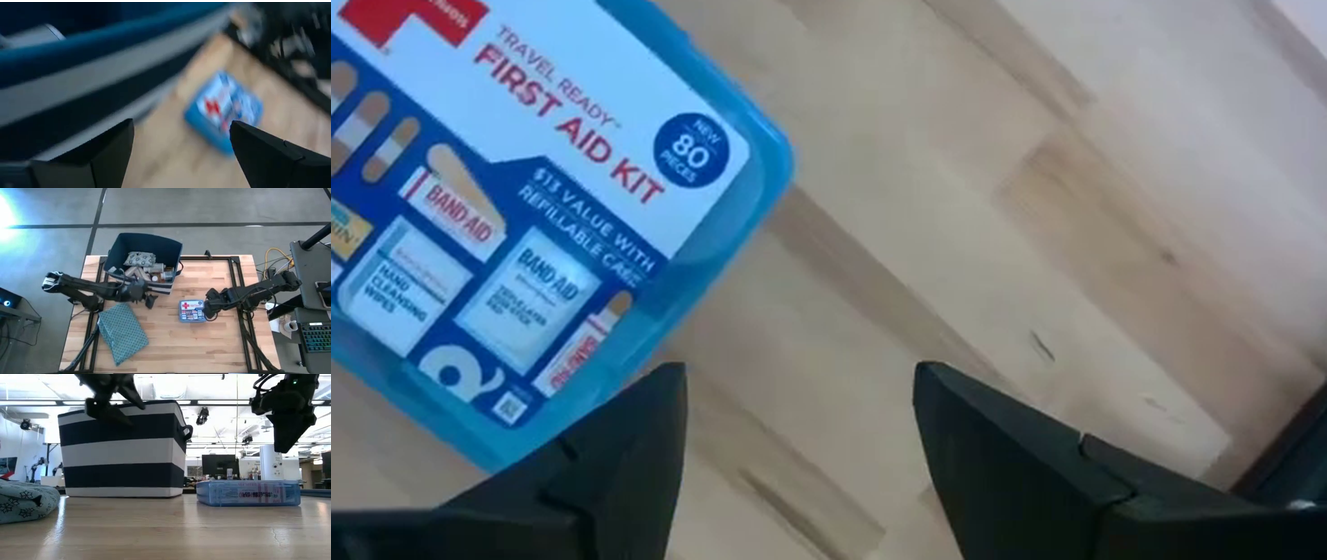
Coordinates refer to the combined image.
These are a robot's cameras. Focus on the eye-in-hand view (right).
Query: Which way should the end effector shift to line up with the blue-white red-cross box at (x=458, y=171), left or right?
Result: left
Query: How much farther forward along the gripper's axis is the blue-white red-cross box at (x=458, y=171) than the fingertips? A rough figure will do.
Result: about 6 cm
